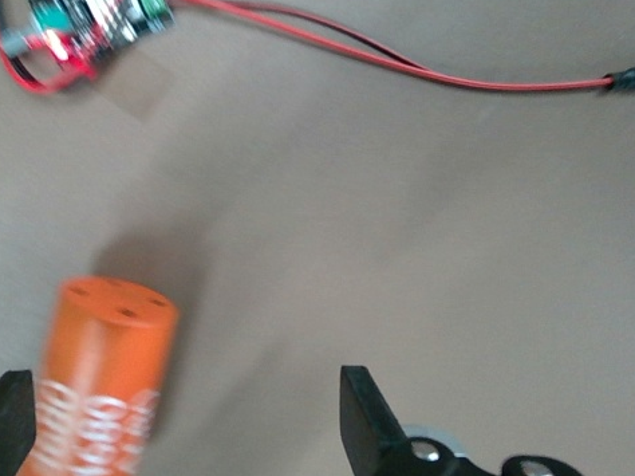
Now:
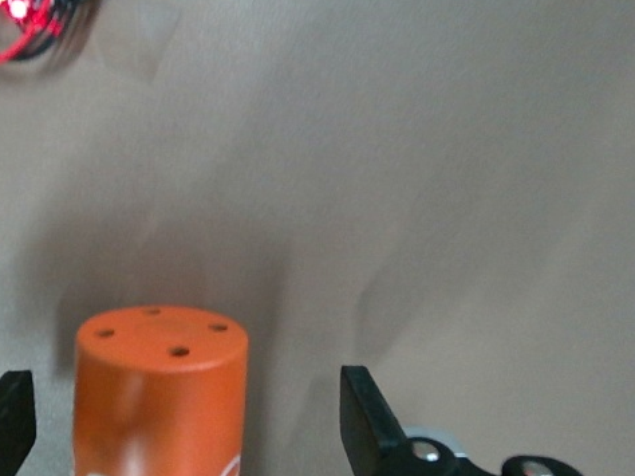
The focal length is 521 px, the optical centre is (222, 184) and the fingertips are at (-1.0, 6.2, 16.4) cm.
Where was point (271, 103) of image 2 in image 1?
[226, 153]
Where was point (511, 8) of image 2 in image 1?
[407, 120]
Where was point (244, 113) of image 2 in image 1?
[206, 155]
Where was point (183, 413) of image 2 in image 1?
[122, 352]
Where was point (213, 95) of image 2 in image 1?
[186, 139]
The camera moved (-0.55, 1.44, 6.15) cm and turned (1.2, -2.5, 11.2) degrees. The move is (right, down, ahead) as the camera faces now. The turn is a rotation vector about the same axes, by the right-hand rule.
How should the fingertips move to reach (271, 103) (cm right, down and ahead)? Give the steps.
Match in image 1: (226, 153)
Lens distortion: small
Without the rotation = (226, 153) rotated by (-1.2, 2.5, -11.2) degrees = (244, 161)
Shift in y = 161 - 103 = 58 px
Pixels from centre = 161 - 184 = -23 px
Depth = (focal length * move down - pixels from centre * move ahead) / shift = (521 * 1.44 - (-23) * 6.15) / 58 = (750.24 - (-141.45)) / 58 = 891.69 / 58 = 15.4 cm
Right of the camera = (x - centre x) * depth / focal length = (271 - 222) * 15.4 / 521 = 1.4 cm
Down from the camera = (y - centre y) * depth / focal length = (103 - 184) * 15.4 / 521 = -2.4 cm
Offset = (right, down, depth) - fingertips = (1.4, -2.4, 15.4) - (-1.0, 6.2, 16.4) = (2.4, -8.6, -1.0) cm
If I closed now, would that point be between the fingertips? no
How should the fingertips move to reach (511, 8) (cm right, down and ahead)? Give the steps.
Match in image 1: (407, 120)
Lens distortion: small
Without the rotation = (407, 120) rotated by (-1.2, 2.5, -11.2) degrees = (417, 93)
Shift in x = 417 - 511 = -94 px
Pixels from centre = 417 - 222 = 195 px
Depth = (focal length * move right - pixels from centre * move ahead) / shift = (521 * (-0.55) - 195 * 6.15) / (-94) = (-286.55 - 1199.25) / (-94) = -1485.8 / (-94) = 15.8 cm
Right of the camera = (x - centre x) * depth / focal length = (511 - 222) * 15.8 / 521 = 8.8 cm
Down from the camera = (y - centre y) * depth / focal length = (8 - 184) * 15.8 / 521 = -5.3 cm
Offset = (right, down, depth) - fingertips = (8.8, -5.3, 15.8) - (-1.0, 6.2, 16.4) = (9.8, -11.5, -0.6) cm
If I closed now, would that point be between the fingertips? no
